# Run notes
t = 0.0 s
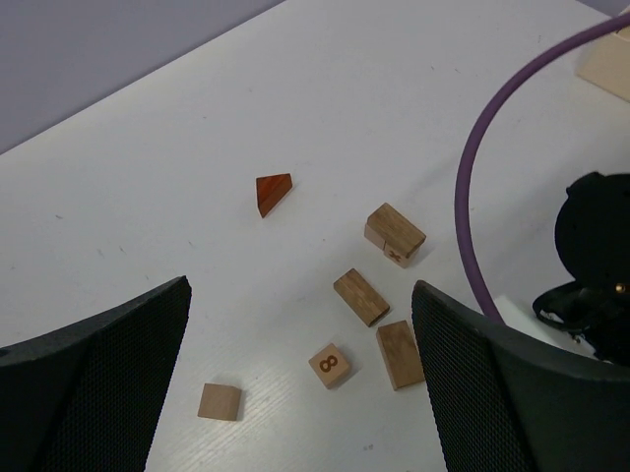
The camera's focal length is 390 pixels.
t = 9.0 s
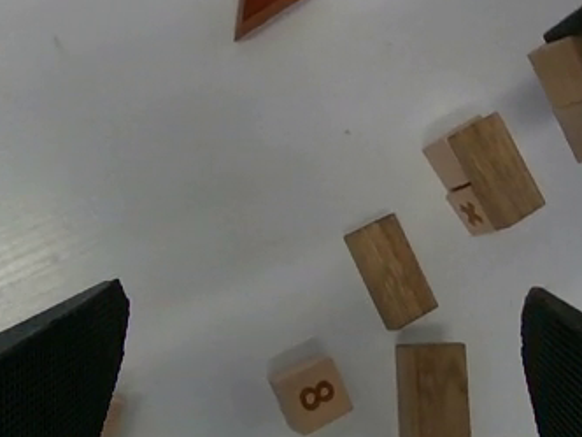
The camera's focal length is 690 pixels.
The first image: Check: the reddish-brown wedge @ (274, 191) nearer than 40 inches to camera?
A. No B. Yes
B
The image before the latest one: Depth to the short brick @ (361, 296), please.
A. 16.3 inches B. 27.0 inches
A
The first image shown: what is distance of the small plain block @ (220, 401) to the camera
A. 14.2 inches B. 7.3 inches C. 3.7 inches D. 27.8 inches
A
